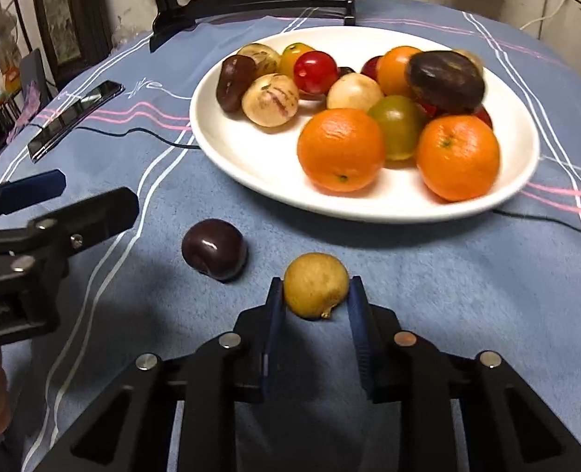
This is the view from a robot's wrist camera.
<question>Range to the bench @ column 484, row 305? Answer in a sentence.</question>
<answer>From the viewpoint of this photo, the bench @ column 484, row 305 is 0.110 metres away.</answer>
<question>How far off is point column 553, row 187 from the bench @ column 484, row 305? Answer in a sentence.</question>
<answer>The bench @ column 484, row 305 and point column 553, row 187 sit about 0.116 metres from each other.</answer>
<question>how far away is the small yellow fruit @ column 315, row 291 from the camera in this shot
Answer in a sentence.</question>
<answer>Looking through the camera, the small yellow fruit @ column 315, row 291 is about 0.110 metres away.</answer>
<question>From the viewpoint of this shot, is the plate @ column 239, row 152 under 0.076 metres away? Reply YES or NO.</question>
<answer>NO</answer>
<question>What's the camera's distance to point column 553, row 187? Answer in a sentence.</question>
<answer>In camera coordinates, point column 553, row 187 has a depth of 0.135 metres.</answer>
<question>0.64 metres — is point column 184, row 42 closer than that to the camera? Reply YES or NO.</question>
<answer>YES</answer>
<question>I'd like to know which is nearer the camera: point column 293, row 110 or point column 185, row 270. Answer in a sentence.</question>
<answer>Looking at point column 293, row 110 and point column 185, row 270, the camera sits closer to point column 185, row 270.</answer>
